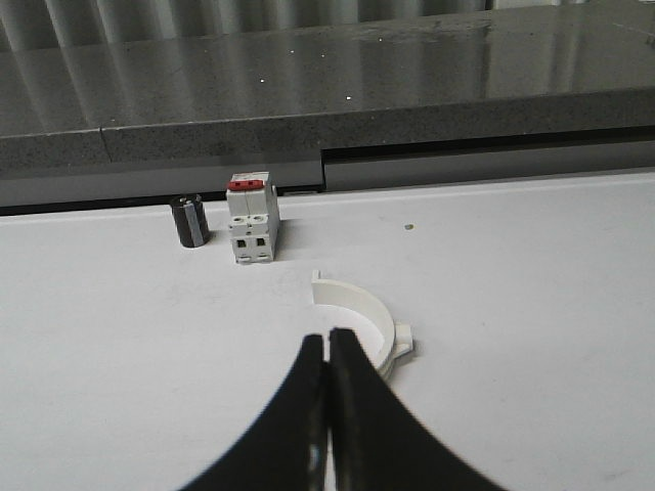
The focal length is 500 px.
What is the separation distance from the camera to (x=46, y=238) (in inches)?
21.37

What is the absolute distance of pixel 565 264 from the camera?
42.0cm

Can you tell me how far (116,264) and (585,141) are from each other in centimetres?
50.0

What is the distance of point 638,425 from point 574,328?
8.2 cm

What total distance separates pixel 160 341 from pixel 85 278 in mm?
134

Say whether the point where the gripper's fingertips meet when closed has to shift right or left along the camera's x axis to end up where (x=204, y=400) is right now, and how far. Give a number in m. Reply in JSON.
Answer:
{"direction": "left", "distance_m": 0.081}

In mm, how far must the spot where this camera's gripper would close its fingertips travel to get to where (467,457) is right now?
199

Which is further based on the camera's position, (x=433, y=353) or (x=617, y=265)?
(x=617, y=265)

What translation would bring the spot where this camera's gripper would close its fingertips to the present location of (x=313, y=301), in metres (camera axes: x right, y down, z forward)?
(-0.012, 0.023, 0.294)

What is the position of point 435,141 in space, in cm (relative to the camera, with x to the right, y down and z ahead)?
(12.2, -10.1, 55.2)

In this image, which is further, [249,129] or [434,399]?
[249,129]

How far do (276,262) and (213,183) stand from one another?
16.5 cm

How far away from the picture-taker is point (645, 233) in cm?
44.9

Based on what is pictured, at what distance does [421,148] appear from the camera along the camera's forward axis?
0.561m

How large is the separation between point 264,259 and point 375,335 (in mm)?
141

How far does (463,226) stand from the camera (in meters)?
0.488

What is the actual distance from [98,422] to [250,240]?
189 mm

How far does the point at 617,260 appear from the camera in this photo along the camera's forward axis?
41.9 cm

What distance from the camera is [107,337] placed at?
0.395 metres

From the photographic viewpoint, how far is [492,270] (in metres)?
0.422

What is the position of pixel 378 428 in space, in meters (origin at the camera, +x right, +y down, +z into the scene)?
(0.008, 0.029, 0.075)

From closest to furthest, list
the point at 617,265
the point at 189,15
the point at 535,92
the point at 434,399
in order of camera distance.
1. the point at 434,399
2. the point at 617,265
3. the point at 535,92
4. the point at 189,15

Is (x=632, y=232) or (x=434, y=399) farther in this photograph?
(x=632, y=232)

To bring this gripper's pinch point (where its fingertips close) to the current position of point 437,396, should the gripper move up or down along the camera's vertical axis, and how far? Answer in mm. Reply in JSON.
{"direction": "down", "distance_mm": 69}

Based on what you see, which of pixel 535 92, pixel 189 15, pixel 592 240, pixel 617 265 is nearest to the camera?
pixel 617 265

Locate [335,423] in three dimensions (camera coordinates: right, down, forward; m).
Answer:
(0.002, 0.035, 0.094)

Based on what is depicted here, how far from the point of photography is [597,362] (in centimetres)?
32.7
